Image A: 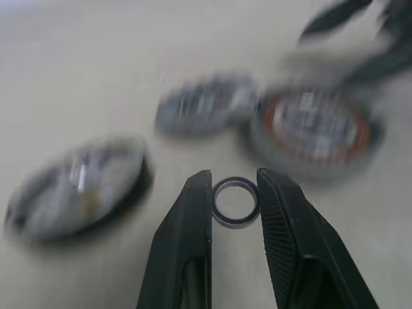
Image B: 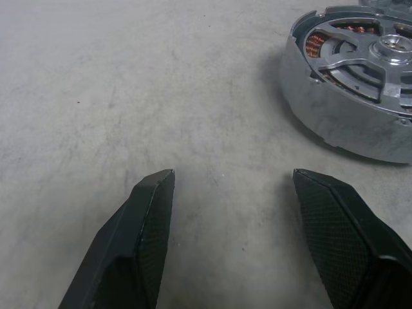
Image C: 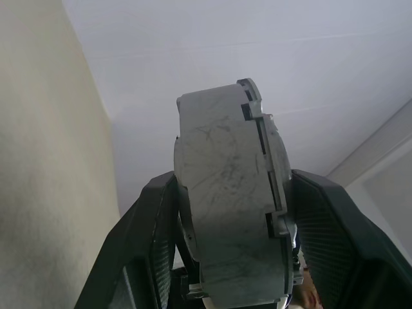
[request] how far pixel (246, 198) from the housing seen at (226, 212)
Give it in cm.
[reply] 0.8
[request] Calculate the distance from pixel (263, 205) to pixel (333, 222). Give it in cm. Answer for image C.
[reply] 2.1
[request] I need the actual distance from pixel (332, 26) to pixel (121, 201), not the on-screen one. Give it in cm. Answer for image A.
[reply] 25.1
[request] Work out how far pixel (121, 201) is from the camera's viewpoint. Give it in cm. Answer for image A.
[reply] 16.7
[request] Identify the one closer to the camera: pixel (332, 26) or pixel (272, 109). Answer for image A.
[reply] pixel (272, 109)
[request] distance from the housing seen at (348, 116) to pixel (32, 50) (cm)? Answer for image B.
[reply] 18.9
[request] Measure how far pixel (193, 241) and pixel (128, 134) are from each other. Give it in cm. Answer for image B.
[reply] 5.9
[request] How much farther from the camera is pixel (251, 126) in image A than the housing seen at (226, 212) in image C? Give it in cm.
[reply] 11.3
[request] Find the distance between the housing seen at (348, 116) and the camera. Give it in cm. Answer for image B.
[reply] 9.8
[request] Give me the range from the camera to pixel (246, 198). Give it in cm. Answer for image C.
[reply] 8.2
